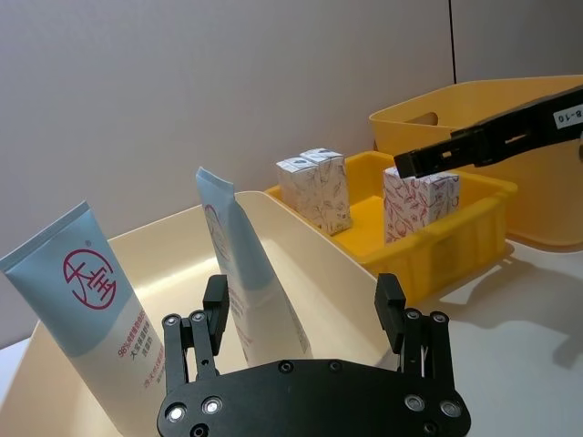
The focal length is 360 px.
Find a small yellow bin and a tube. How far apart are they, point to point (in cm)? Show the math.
Small yellow bin: pixel (465, 241), depth: about 31.8 cm
Tube: pixel (66, 270), depth: about 19.4 cm
Offset in the image plane: about 27.8 cm
Depth offset = 31.8 - 19.4 = 12.4 cm
Total distance = sqrt(offset in the image plane^2 + depth offset^2) = sqrt(27.8^2 + 12.4^2) = 30.4 cm
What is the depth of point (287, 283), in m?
0.397
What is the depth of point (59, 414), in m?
0.272
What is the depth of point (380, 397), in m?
0.111
